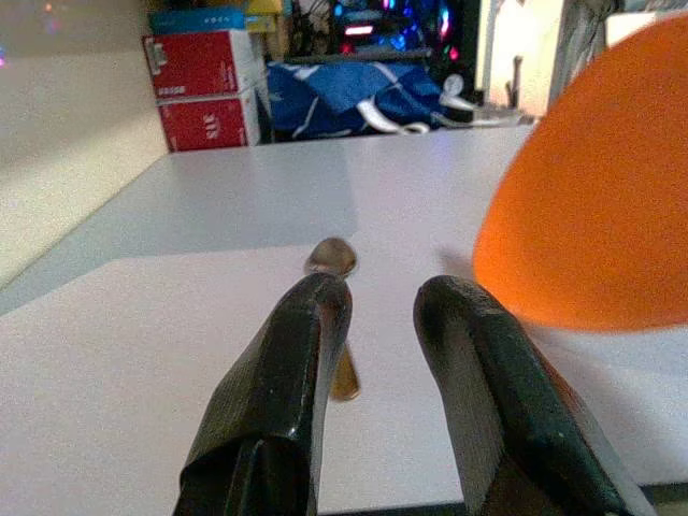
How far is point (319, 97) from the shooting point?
88.7 cm

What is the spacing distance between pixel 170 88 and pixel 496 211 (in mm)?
701

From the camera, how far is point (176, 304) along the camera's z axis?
336mm

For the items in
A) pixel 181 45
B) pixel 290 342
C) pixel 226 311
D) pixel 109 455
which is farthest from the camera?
pixel 181 45

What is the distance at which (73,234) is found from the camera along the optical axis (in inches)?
19.20

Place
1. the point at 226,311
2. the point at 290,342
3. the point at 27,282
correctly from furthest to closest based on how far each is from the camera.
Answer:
1. the point at 27,282
2. the point at 226,311
3. the point at 290,342

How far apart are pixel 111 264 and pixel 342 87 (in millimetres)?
629

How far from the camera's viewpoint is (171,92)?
807mm

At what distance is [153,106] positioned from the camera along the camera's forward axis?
0.796m

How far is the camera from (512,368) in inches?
2.48

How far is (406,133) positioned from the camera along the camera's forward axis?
82.6cm

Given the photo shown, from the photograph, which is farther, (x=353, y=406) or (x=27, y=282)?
(x=27, y=282)

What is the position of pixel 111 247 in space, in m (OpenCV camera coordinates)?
(-0.244, -0.009, 0.448)

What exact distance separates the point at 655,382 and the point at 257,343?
0.244 m

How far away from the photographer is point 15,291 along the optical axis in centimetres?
37.9

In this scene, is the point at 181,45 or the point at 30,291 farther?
the point at 181,45

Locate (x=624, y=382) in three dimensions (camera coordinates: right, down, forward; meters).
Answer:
(0.148, 0.068, 0.231)

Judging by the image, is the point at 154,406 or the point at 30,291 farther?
the point at 30,291

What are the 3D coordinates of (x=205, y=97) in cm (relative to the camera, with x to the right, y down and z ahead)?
(-26.5, -29.8, 81.3)

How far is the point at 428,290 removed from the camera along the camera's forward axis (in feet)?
0.300

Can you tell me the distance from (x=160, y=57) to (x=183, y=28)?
7.4 cm

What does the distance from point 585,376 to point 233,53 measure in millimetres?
782

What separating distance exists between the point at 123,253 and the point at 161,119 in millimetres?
481
